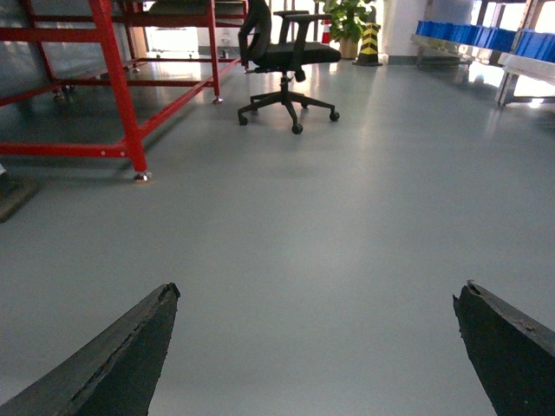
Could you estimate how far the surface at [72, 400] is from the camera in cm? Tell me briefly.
Roughly 6.3cm.
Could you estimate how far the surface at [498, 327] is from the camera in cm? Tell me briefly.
Roughly 8.1cm.
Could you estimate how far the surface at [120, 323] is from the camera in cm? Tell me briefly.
Roughly 8.3cm.
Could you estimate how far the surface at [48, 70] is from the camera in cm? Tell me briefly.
Roughly 259.4cm.
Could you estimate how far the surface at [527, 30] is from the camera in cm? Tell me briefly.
Roughly 218.9cm.
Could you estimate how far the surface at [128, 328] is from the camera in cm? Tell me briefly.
Roughly 8.0cm.
